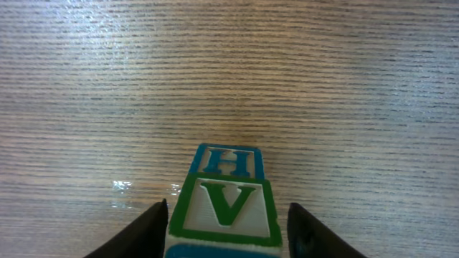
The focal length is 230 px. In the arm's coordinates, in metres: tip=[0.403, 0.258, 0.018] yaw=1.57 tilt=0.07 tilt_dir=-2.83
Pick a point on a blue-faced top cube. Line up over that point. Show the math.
Blue-faced top cube: pixel (224, 160)
Spot straight below the gripper: (228, 176)
Error right in the picture ≈ -0.001 m
Error up in the picture ≈ 0.021 m
Picture right, in the arm's axes = (cos(yaw), sin(yaw)) = (cos(1.57), sin(1.57)) = (0.001, 1.000)
Picture up, in the arm's axes = (-sin(yaw), cos(yaw)) = (-1.000, 0.001)
Move = error right · picture right + error up · picture up = -0.001 · (0.001, 1.000) + 0.021 · (-1.000, 0.001) = (-0.021, -0.001) m
New position = tip + move = (0.403, 0.258) + (-0.021, -0.001) = (0.382, 0.257) m
Length of the move = √((-0.021)² + (-0.001)²) = 0.021 m
Lined up before moving (within 0.02 m)? 0.021 ≥ 0.02, so no
